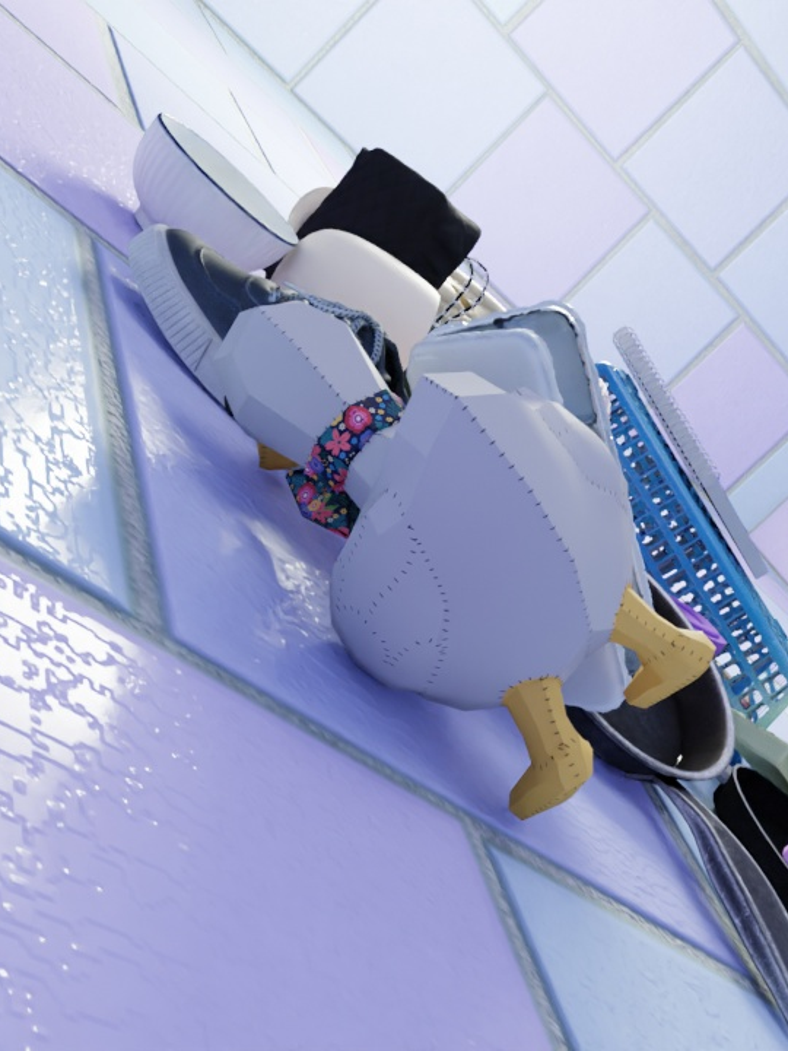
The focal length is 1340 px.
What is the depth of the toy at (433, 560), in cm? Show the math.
Edge pixels: (286, 302), (551, 809)
Physical size ≈ 25.2 cm
Size in the image = √((551 - 286)² + (809 - 302)²) = 572 px
Distance from the camera = focal length · physical size / size in the image = 1340 · 25.2 / 572 = 59.0 cm
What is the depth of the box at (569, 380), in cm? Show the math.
Edge pixels: (426, 337), (621, 701)
Physical size ≈ 21.8 cm
Size in the image = √((621 - 426)² + (701 - 337)²) = 413 px
Distance from the camera = focal length · physical size / size in the image = 1340 · 21.8 / 413 = 70.7 cm
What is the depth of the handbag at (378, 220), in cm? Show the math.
Edge pixels: (295, 205), (502, 309)
Physical size ≈ 18.5 cm
Size in the image = √((502 - 295)² + (309 - 205)²) = 232 px
Distance from the camera = focal length · physical size / size in the image = 1340 · 18.5 / 232 = 106.9 cm
